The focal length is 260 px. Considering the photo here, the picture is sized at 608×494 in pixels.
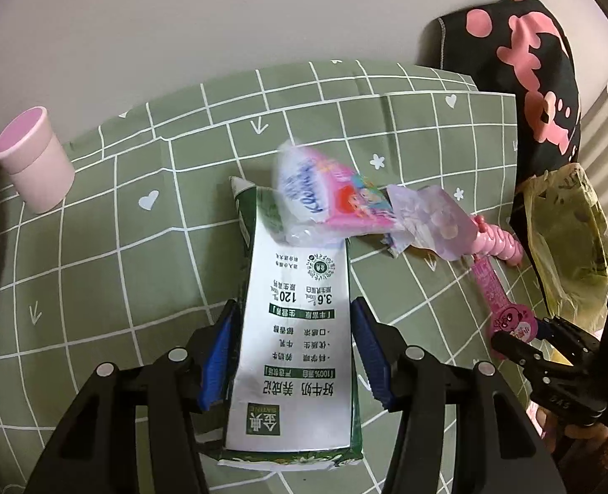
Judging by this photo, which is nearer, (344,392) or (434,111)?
(344,392)

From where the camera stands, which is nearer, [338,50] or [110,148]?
[110,148]

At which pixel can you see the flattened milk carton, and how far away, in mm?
[296,344], 96 mm

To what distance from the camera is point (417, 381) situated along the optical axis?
0.207ft

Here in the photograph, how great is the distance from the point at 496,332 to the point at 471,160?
0.17 metres

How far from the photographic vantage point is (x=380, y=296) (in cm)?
16.6

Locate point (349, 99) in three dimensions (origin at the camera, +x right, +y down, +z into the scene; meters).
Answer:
(0.040, -0.127, 0.194)

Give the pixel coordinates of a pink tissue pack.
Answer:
(330, 197)

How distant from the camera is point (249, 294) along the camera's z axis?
103 mm

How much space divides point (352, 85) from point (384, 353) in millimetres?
210

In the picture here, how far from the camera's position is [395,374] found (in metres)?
0.07

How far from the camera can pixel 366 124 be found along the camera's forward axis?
203 millimetres

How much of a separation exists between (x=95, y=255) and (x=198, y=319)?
0.08 m

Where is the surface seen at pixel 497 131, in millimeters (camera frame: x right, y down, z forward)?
(216, -126, 203)

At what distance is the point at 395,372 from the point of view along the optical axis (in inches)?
2.80

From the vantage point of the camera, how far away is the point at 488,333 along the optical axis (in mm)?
181

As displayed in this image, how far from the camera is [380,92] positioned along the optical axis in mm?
192

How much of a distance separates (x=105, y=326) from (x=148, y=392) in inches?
3.40

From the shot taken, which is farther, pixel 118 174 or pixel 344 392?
pixel 118 174
